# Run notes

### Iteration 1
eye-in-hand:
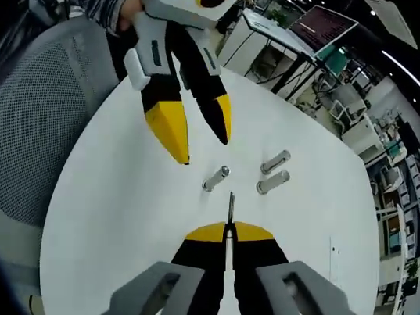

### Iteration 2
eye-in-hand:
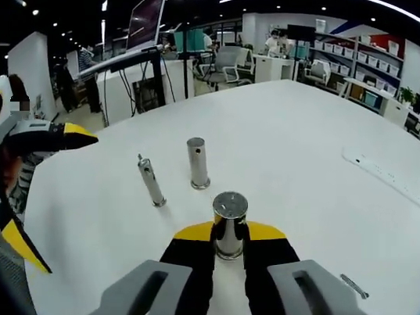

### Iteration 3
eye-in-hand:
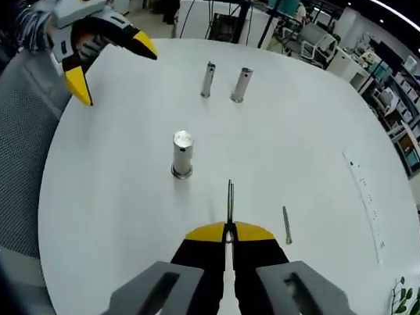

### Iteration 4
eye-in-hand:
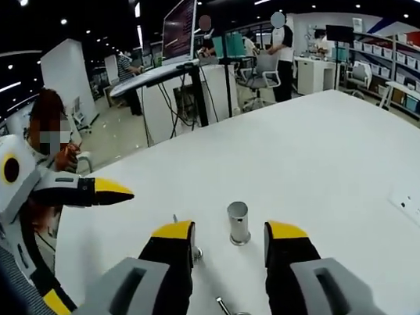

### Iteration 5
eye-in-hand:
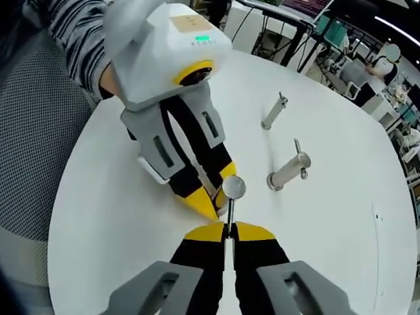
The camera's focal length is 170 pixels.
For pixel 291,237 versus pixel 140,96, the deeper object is pixel 291,237.
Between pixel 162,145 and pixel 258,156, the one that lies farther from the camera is pixel 258,156.
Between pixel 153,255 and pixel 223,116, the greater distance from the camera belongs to pixel 223,116.
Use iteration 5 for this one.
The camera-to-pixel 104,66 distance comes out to 10 cm.
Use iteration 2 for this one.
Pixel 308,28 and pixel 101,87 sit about 386 cm from each other.
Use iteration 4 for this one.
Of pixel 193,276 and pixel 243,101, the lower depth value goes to pixel 193,276.
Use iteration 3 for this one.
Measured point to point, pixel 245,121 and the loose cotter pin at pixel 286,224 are 17 cm apart.
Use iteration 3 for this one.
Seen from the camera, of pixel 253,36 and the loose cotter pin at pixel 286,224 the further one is pixel 253,36.
